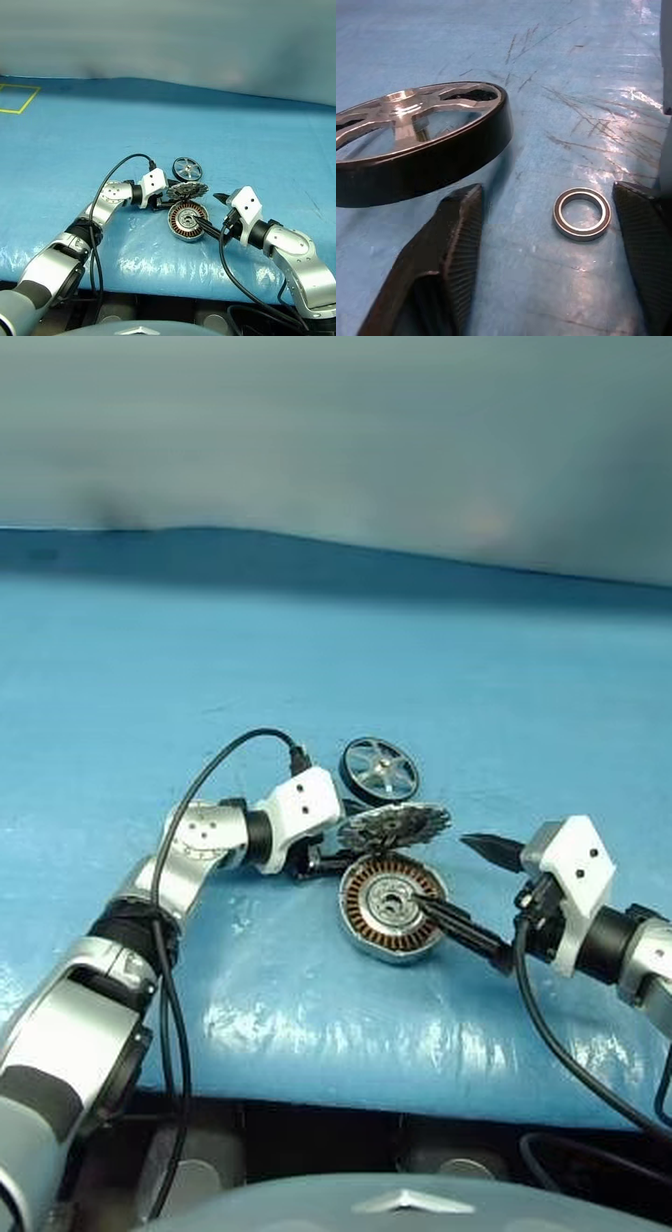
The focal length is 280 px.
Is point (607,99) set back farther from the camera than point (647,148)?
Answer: Yes.
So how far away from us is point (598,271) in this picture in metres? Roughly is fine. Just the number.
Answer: 0.09
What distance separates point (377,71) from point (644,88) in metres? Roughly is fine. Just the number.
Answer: 0.18
